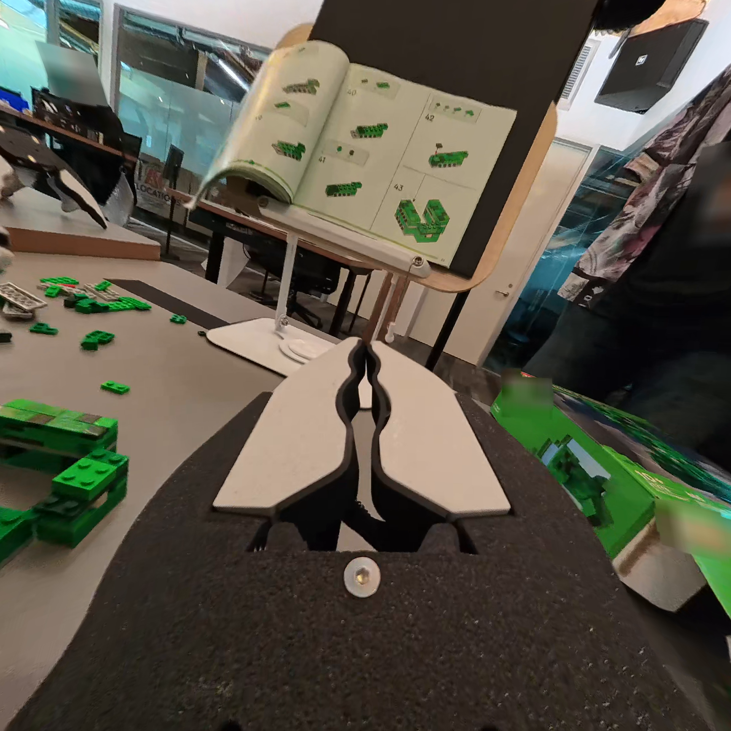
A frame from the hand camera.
Q: From the camera, how far is the green set box near (593, 466)? Answer in a sentence.
A: The distance between the lens and the green set box near (593, 466) is 26.8 cm.
Q: Which lies at the greater depth: point (208, 271) or point (664, 376)? Answer in a sentence.
A: For point (208, 271) versus point (664, 376), the deeper object is point (208, 271).
Q: Tell me how much more distant point (144, 6) is than point (27, 647). Answer in a sentence.
A: In this image, point (144, 6) is behind point (27, 647) by roughly 361.8 cm.
Q: between point (504, 350) and point (220, 307) which is further from camera
Answer in a sentence.
A: Of the two, point (504, 350) and point (220, 307), the farther is point (504, 350).
